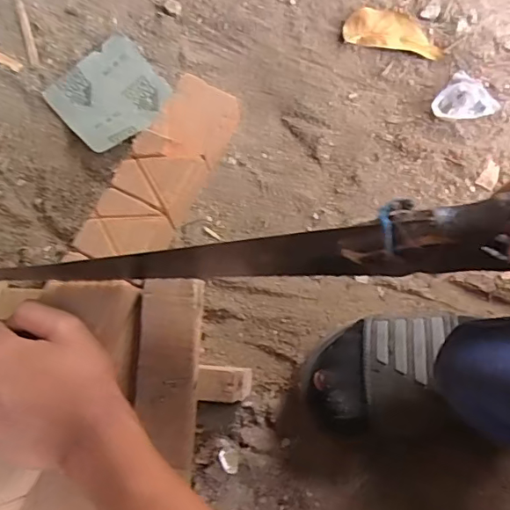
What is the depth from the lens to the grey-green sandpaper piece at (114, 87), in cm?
54.9
